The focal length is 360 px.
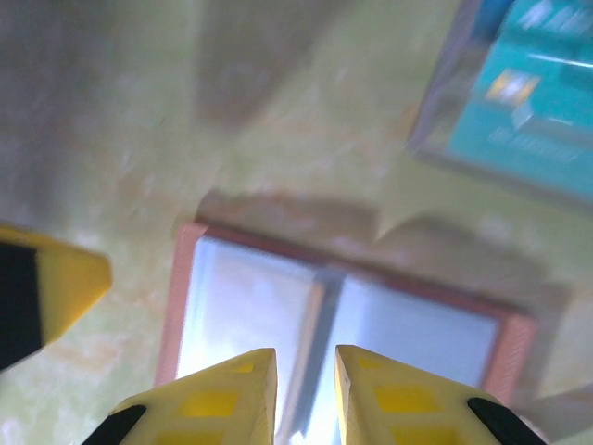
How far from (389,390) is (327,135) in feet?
0.371

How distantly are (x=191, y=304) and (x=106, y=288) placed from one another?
39 mm

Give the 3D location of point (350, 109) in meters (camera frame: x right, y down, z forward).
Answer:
(0.022, -0.048, 0.154)

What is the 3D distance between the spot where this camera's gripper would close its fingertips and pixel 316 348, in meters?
0.068

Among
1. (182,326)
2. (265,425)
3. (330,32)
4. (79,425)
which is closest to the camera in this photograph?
(265,425)

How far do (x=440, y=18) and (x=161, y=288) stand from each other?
0.591 ft

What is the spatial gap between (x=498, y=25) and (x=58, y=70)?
212 mm

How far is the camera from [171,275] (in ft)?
0.619

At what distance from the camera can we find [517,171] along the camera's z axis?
132mm

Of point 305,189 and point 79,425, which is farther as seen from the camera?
point 79,425

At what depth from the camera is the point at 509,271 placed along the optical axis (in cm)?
14.3

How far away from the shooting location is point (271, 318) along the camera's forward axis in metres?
0.162

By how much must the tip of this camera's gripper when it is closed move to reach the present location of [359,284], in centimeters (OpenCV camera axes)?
(2.3, -1.1, 5.8)

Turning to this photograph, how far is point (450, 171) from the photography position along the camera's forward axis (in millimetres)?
145

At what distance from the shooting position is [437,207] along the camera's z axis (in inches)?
5.84

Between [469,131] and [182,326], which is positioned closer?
[469,131]

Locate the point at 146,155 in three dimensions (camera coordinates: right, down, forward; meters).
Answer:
(-0.078, -0.035, 0.185)

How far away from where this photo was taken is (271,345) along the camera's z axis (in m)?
0.164

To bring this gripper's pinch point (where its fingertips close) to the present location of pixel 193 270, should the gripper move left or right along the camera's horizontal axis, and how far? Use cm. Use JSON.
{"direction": "left", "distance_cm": 5.3}

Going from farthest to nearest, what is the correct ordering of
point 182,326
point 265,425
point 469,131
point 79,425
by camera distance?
point 79,425 → point 182,326 → point 469,131 → point 265,425

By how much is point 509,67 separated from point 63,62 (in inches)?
8.40

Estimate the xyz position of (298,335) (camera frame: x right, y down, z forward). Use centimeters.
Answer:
(0.0, 4.9, 15.9)

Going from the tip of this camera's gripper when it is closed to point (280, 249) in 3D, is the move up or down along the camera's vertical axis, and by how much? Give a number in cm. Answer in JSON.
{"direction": "up", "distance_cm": 2.4}

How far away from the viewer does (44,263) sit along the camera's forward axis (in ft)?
0.402

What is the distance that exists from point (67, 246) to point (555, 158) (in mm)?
188

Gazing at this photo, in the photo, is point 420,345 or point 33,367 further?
point 33,367

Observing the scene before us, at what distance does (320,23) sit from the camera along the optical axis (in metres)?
0.154
